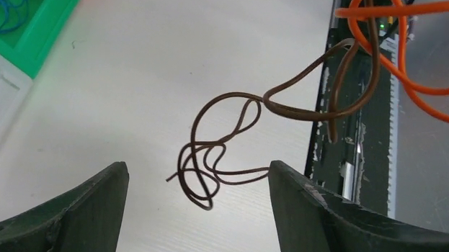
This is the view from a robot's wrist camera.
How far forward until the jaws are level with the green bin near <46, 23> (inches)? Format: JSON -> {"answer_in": 7.7}
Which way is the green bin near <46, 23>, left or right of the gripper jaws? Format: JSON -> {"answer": "left"}
